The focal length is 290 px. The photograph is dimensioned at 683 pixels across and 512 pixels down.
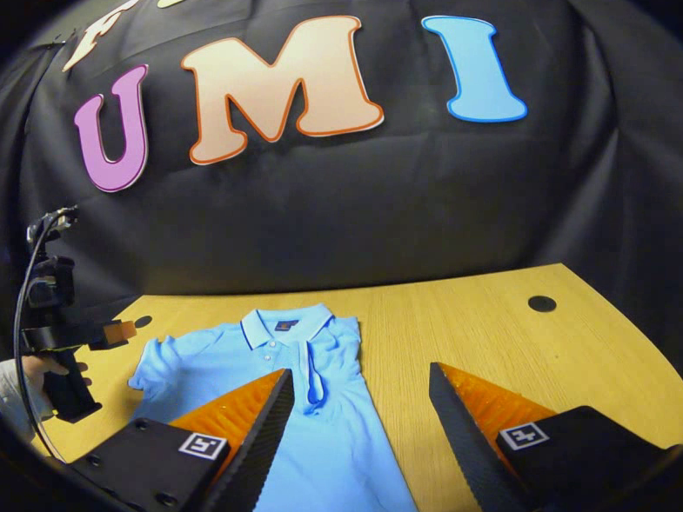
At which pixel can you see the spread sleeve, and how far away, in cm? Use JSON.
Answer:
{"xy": [158, 367], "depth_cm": 37.6}

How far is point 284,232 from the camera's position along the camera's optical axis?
1.728 ft

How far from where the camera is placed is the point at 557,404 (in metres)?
0.210

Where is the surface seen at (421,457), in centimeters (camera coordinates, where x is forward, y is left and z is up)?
(20.9, -7.9, -24.2)

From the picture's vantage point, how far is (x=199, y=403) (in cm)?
30.5

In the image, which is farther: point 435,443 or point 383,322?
point 383,322

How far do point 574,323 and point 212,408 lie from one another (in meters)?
0.501

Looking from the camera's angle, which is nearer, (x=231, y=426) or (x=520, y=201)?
(x=231, y=426)

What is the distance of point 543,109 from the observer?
376 mm

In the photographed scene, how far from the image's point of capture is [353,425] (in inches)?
10.43

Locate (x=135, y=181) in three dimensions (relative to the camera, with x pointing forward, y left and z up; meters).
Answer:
(0.454, 0.447, 0.178)

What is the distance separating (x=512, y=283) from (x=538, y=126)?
377 mm

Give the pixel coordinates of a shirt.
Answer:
(332, 462)

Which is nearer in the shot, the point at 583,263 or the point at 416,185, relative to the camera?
the point at 416,185

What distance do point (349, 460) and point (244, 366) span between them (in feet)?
0.777

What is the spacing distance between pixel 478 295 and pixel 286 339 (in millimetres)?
364

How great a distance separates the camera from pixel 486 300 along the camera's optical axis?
0.460m

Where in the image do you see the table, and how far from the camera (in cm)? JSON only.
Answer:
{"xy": [498, 341], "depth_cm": 35.6}

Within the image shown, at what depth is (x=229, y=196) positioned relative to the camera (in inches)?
19.27

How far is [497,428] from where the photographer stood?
71mm
